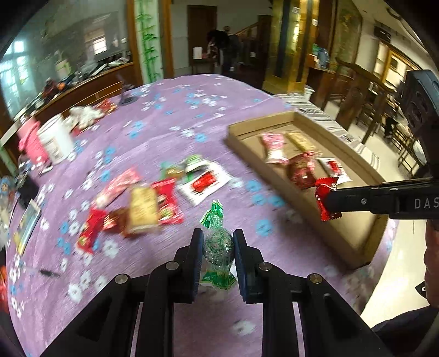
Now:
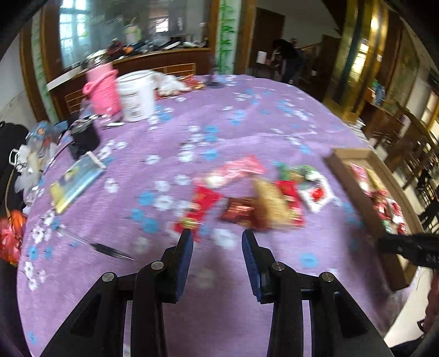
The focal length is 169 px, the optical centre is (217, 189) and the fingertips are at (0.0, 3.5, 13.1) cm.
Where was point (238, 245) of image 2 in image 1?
[119, 252]
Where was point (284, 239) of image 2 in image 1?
[161, 240]
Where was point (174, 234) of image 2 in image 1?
[79, 252]
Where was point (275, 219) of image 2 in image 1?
[138, 224]
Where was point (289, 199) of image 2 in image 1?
[161, 199]
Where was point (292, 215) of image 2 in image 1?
[160, 215]
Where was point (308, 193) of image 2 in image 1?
[190, 185]
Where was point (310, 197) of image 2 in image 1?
[192, 189]
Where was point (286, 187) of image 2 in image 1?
[162, 187]
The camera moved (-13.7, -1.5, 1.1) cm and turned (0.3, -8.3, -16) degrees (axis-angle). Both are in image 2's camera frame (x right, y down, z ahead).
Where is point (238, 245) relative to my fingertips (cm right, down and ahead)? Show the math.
Same point in image 1: (119, 252)
Lens distortion: too large to triangulate
Depth by eye ≈ 18.4 cm
Right of the camera ≈ 2.5 cm
Down from the camera ≈ 6.4 cm
From the fingertips = (right, down, depth) - fingertips = (2.5, 6.4, 18.4) - (0.0, 3.5, 13.1) = (2.5, 2.9, 5.3) cm
Would closing now pinch that exact spot? no
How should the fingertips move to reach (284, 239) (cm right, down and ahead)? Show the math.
Same point in image 1: (161, 240)
Lens distortion: too large to triangulate
Depth by eye ≈ 19.0 cm
Right of the camera ≈ 8.3 cm
Down from the camera ≈ 6.2 cm
From the fingertips = (right, down, depth) - fingertips = (8.3, 6.2, 19.0) - (0.0, 3.5, 13.1) = (8.3, 2.7, 5.9) cm
Would closing now pinch that exact spot? no
